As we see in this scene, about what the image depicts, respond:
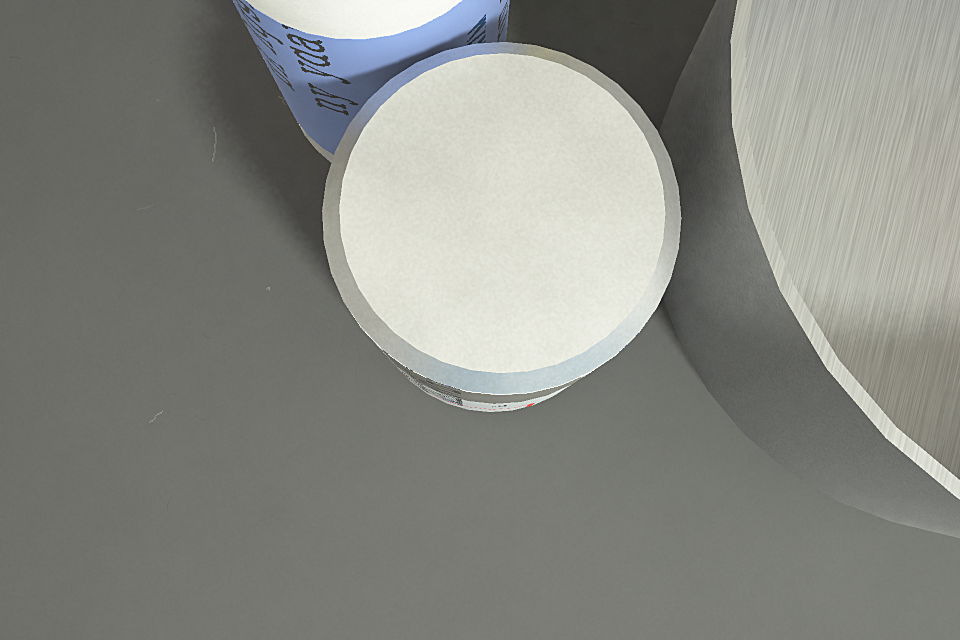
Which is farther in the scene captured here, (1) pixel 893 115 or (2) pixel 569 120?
(1) pixel 893 115

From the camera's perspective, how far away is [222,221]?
0.33m

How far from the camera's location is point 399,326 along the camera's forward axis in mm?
213

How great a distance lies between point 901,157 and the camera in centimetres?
32.7

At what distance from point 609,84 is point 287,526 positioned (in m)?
0.17

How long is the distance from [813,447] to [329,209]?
133 millimetres

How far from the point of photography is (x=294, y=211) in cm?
32.7

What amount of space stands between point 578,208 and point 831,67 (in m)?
0.15

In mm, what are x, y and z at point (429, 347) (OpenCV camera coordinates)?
(-10, 5, 212)

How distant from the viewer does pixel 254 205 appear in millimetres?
327

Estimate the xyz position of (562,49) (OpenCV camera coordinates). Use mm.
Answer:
(26, -85, 334)

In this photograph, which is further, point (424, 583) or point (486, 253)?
point (424, 583)

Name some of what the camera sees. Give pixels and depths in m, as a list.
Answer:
- can [501,222]: 0.215 m

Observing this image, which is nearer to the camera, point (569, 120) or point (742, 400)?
point (569, 120)

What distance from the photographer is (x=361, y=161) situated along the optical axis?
0.711 ft

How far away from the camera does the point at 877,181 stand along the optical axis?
1.069 ft

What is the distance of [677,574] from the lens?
1.034 feet

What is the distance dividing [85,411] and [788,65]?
0.24 meters
